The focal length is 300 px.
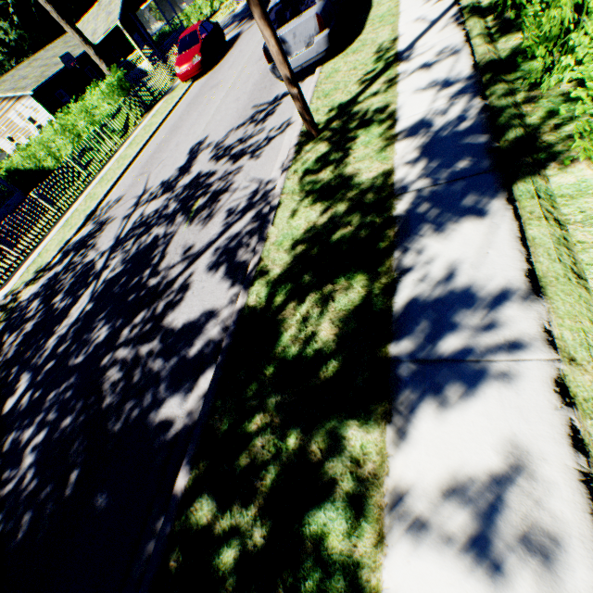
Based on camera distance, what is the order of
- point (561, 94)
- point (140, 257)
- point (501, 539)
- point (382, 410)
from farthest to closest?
point (140, 257)
point (561, 94)
point (382, 410)
point (501, 539)

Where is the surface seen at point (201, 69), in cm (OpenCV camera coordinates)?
(-495, -1180, 1545)

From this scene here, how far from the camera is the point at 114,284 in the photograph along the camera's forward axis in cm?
660

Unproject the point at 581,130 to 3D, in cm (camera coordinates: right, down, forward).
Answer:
(256, -149, 266)

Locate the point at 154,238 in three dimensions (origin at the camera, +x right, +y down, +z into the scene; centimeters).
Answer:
(-335, -136, 699)

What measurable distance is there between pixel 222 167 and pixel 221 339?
5.19m

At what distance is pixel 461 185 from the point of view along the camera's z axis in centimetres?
338

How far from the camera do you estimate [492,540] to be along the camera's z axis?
179cm

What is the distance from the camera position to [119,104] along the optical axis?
16062 mm

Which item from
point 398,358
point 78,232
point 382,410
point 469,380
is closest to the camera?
point 469,380

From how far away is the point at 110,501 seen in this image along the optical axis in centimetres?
342

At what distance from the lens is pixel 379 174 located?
4.18m

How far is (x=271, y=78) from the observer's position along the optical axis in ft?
31.9

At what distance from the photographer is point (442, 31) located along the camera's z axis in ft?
18.6

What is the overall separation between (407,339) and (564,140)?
283 cm

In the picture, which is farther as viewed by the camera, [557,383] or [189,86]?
[189,86]

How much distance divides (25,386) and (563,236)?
8.77m

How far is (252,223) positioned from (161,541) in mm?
4418

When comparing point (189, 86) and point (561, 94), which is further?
point (189, 86)

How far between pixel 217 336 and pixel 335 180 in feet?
9.72

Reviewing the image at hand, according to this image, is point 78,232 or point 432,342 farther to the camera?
point 78,232

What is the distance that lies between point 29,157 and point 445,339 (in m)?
29.6

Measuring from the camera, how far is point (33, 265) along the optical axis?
10539 mm
